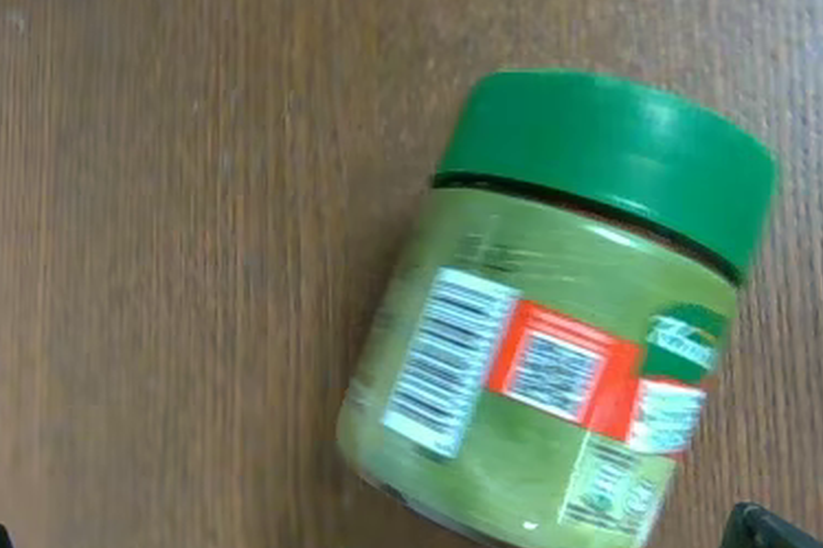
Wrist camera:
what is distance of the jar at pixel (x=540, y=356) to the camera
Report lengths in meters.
0.120
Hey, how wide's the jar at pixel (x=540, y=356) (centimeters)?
6.2
